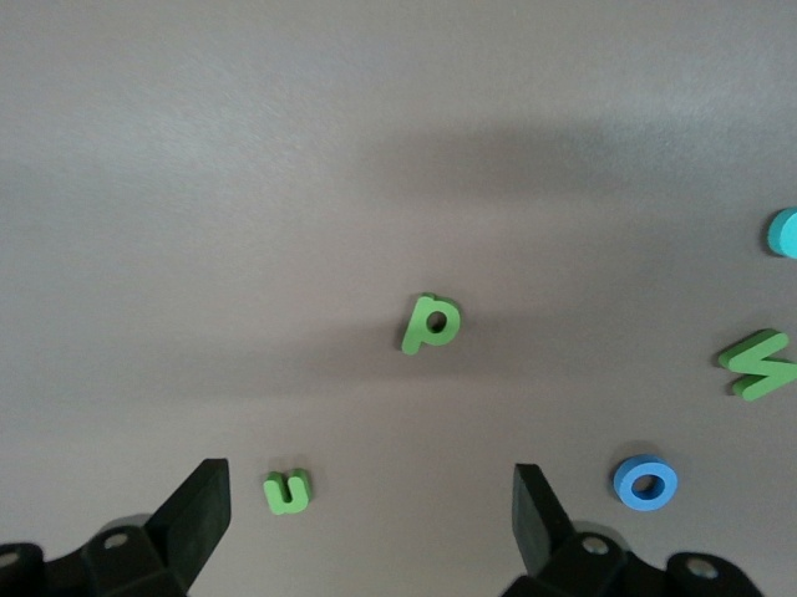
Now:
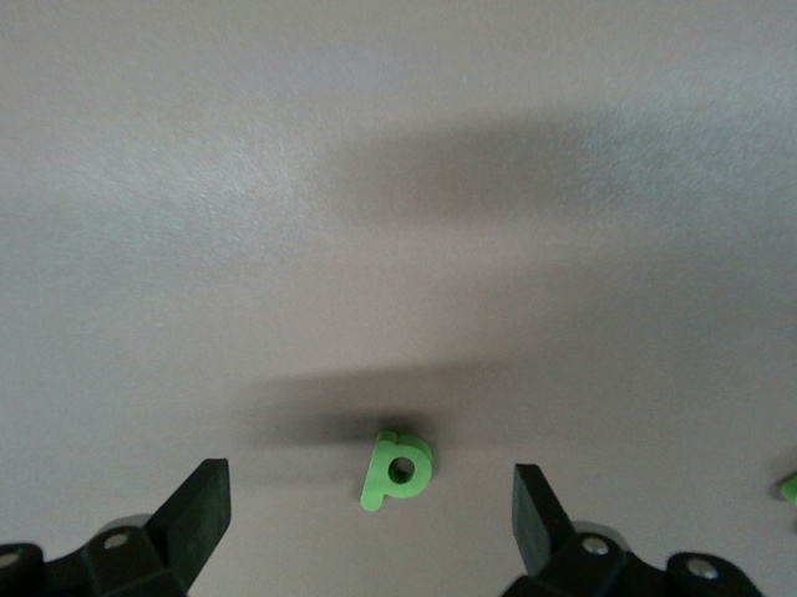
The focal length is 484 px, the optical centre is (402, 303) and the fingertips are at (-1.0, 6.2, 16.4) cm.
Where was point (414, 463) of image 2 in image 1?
[446, 316]
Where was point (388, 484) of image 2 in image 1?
[424, 332]
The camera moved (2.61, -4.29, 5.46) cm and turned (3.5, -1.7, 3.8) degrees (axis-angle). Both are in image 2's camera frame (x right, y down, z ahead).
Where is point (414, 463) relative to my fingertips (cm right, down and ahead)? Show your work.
In image 1: (446, 316)
Lens distortion: small
With the camera's turn undone = (446, 316) rotated by (-3.5, 1.7, -3.8) degrees = (462, 342)
Disparity in y = 342 - 463 = -121 px
Pixels from centre = 342 - 303 = 39 px
Depth = (focal length × move down - pixels from centre × move ahead) / disparity = (484 × (-4.29) - 39 × 5.46) / (-121) = (-2076.36 - 212.94) / (-121) = -2289.3 / (-121) = 18.9 cm
Right of the camera = (x - centre x) × depth / focal length = (414 - 402) × 18.9 / 484 = 0.5 cm
Down from the camera = (y - centre y) × depth / focal length = (463 - 303) × 18.9 / 484 = 6.2 cm
From the fingertips = (right, down, depth) - fingertips = (0.5, 6.2, 18.9) - (-1.0, 6.2, 16.4) = (1.5, 0.0, 2.5) cm
Between the fingers? no
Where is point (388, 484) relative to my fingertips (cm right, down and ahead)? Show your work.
In image 1: (424, 332)
Lens distortion: small
With the camera's turn undone = (424, 332) rotated by (-3.5, 1.7, -3.8) degrees = (441, 360)
Disparity in y = 360 - 484 = -124 px
Pixels from centre = 360 - 303 = 57 px
Depth = (focal length × move down - pixels from centre × move ahead) / disparity = (484 × (-4.29) - 57 × 5.46) / (-124) = (-2076.36 - 311.22) / (-124) = -2387.58 / (-124) = 19.3 cm
Right of the camera = (x - centre x) × depth / focal length = (388 - 402) × 19.3 / 484 = -0.6 cm
Down from the camera = (y - centre y) × depth / focal length = (484 - 303) × 19.3 / 484 = 7.2 cm
From the fingertips = (right, down, depth) - fingertips = (-0.6, 7.2, 19.3) - (-1.0, 6.2, 16.4) = (0.4, 1.0, 2.9) cm
Between the fingers? no
